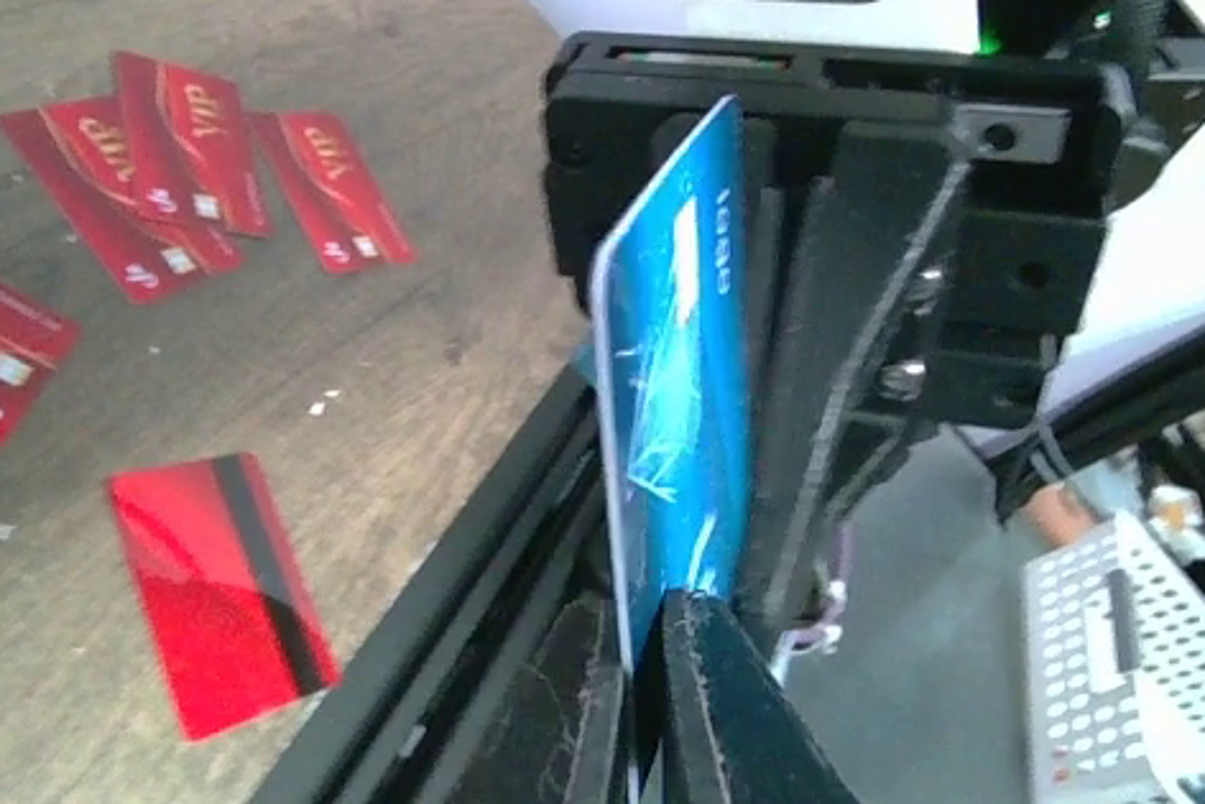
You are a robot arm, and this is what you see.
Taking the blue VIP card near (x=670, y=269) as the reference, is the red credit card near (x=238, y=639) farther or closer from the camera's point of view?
farther
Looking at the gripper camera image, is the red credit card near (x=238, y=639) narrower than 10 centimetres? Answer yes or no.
yes
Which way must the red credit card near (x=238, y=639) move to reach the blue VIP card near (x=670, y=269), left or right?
right
